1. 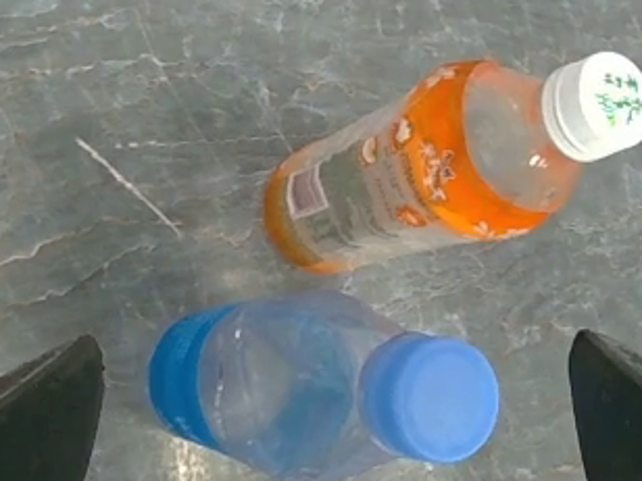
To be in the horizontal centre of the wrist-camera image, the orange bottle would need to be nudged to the left.
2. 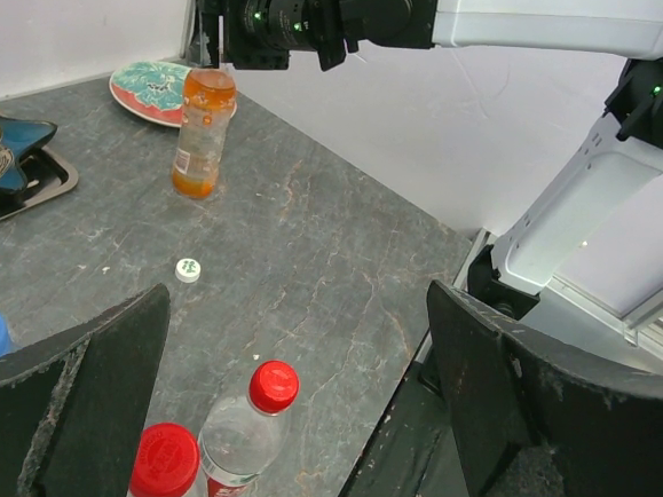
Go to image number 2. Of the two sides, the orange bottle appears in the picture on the left.
